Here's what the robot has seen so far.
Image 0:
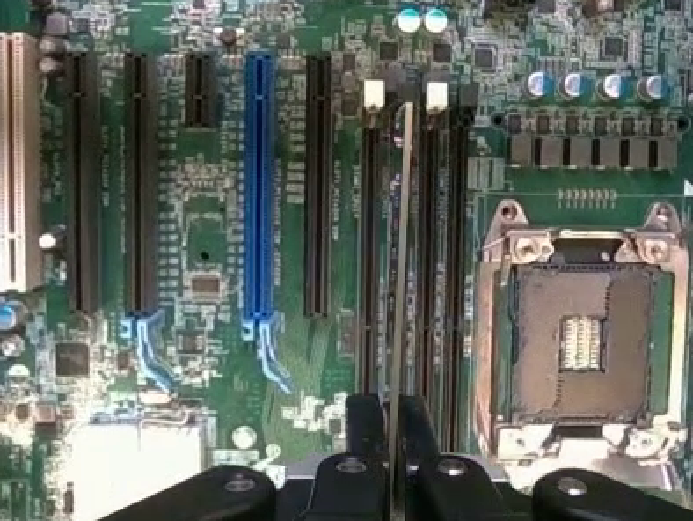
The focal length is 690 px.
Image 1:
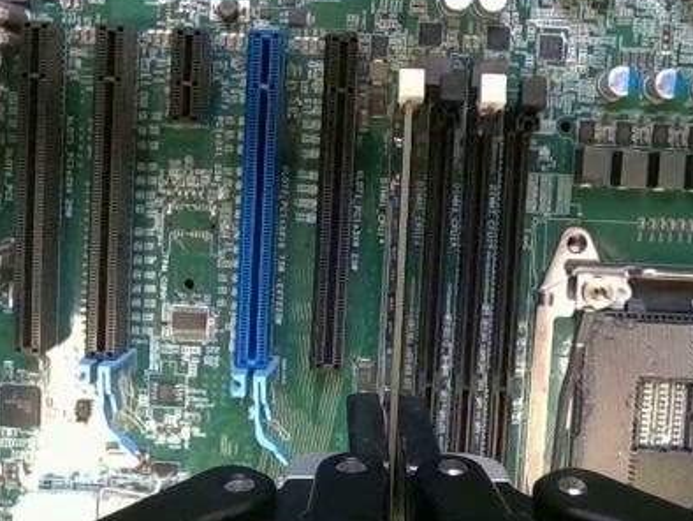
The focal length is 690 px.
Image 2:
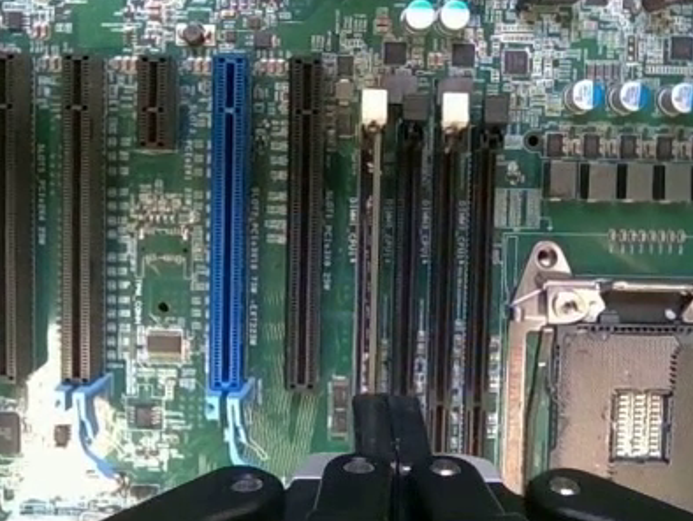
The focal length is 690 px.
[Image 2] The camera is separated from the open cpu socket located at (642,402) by 198 millimetres.
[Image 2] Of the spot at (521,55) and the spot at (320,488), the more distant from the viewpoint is the spot at (521,55).
